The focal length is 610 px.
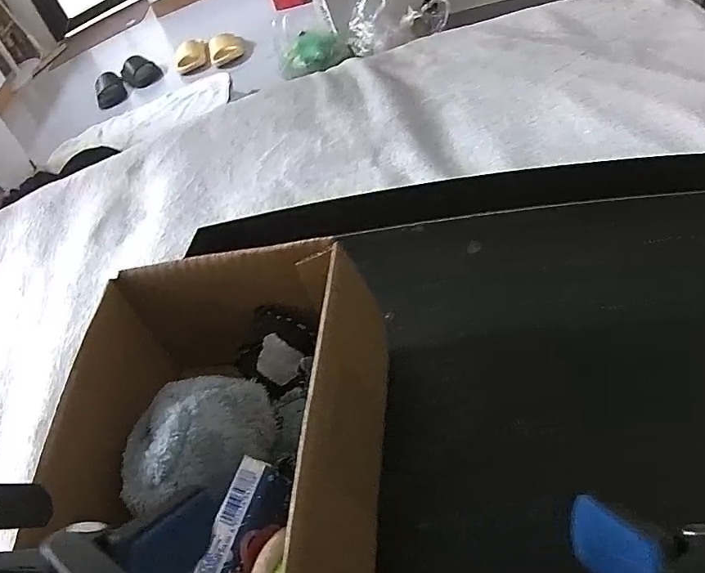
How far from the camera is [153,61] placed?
6.522 ft

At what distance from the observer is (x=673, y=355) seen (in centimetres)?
30.8

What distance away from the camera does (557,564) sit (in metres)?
0.257

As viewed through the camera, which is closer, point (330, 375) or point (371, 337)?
point (330, 375)

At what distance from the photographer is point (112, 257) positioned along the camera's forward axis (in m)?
0.567

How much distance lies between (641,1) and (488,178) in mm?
355

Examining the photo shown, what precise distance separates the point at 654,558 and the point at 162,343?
1.149 ft

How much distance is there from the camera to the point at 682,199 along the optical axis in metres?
0.375

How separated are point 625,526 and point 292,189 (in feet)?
1.534

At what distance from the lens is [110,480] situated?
31.3 cm

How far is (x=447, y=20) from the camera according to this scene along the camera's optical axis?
4.589ft

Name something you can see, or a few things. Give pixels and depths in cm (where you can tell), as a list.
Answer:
- small blue carton (237, 527): 25.4 cm
- burger-like toy (270, 572)
- brown cardboard box (343, 405): 27.5 cm
- fluffy grey-blue plush (192, 441): 28.0 cm
- black tray (581, 364): 32.4 cm

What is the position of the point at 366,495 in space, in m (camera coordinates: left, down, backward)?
(-0.006, 0.097, -0.272)

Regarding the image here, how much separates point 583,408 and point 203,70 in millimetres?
1872

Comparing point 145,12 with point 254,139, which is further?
point 145,12

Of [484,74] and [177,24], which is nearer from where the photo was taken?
[484,74]

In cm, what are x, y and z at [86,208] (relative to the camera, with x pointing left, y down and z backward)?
(30.6, -9.4, -65.2)

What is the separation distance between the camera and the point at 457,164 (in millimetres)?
483
